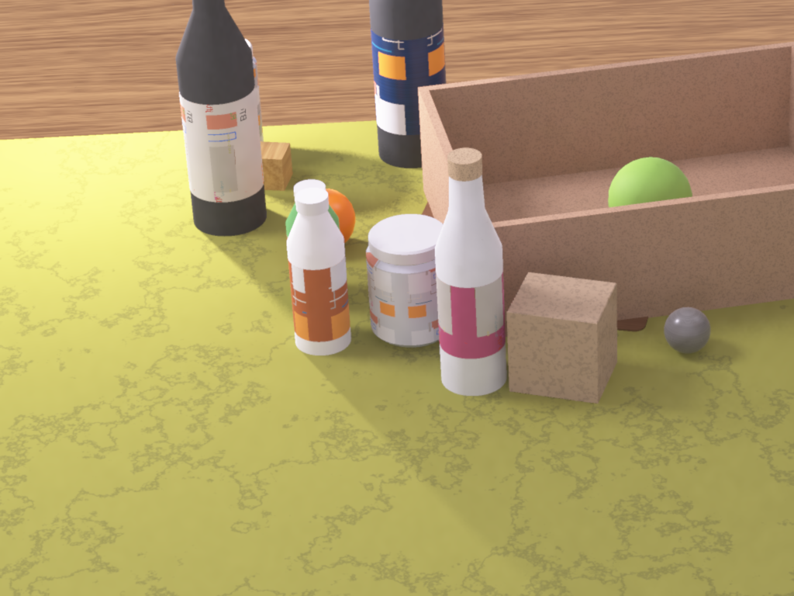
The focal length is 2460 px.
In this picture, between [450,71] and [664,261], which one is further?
[450,71]

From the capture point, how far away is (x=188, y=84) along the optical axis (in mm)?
2433

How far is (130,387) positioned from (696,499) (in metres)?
0.544

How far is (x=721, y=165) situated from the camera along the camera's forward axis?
8.462 ft

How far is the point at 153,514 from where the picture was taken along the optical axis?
2.111 m

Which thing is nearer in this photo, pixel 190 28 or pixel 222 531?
pixel 222 531

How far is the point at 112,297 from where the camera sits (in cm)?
242.2

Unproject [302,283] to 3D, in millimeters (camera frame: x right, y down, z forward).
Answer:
(-87, -13, 2275)

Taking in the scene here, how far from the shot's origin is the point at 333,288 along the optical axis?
2.278 meters

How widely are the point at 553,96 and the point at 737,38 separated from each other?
237.1 cm

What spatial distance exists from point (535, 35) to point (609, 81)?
7.790 feet

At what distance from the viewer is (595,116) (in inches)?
100.43

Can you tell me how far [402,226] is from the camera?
7.538 feet

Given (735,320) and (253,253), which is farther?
(253,253)

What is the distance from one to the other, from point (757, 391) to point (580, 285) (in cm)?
18.6

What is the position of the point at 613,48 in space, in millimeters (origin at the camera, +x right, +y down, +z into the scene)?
(424, -487, 4818)

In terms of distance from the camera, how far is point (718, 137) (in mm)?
2588
